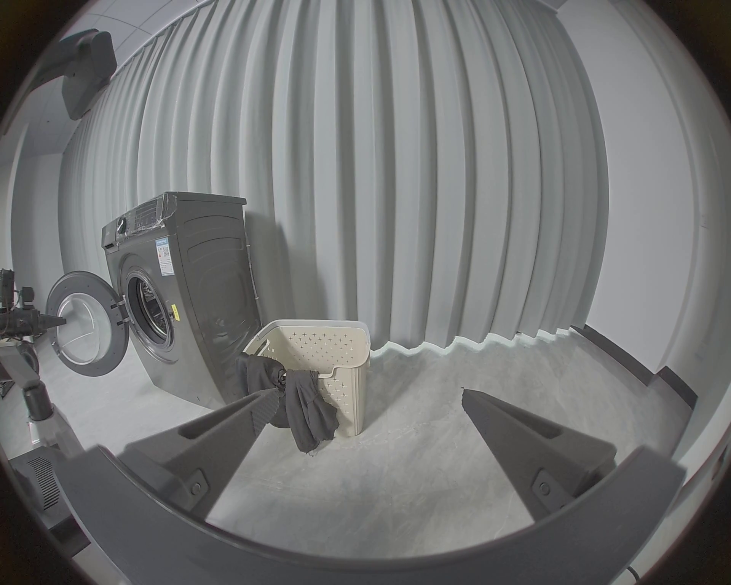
Input: What depth does the camera see the basket near column 323, row 359 at? Round it.
Output: about 0.78 meters
Input: camera to the spot at column 474, row 381 distance pls
Round it.
Output: about 0.84 meters
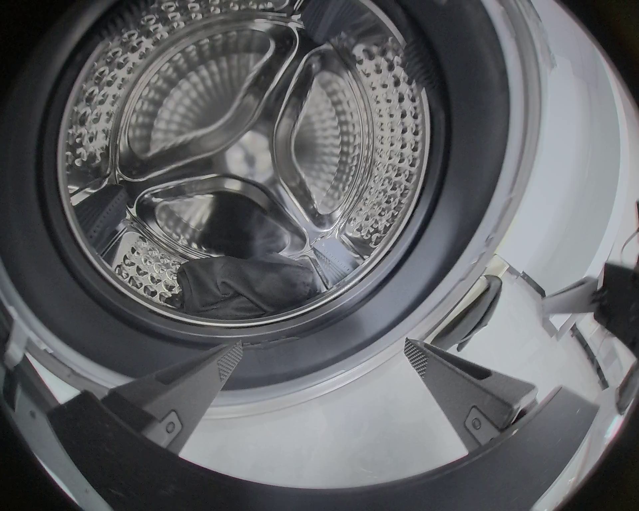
Input: What depth does the camera see the spot at column 309, row 370 at? Round it.
Output: about 0.15 meters
Input: camera to the spot at column 313, row 153 distance pls
Round it.
Output: about 0.31 meters
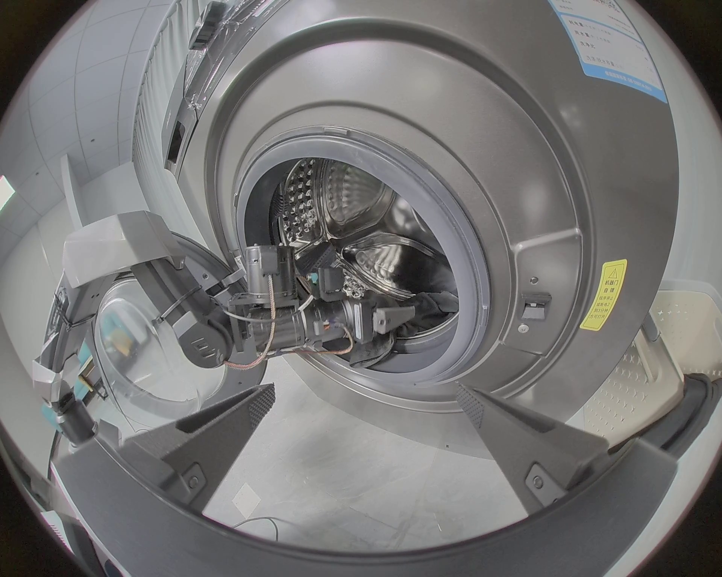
Input: What depth does the camera see the rubber door seal near column 473, row 299 at? Round it.
Output: about 0.13 meters
Input: camera to the spot at column 364, row 429 distance pls
Round it.
Output: about 0.49 meters
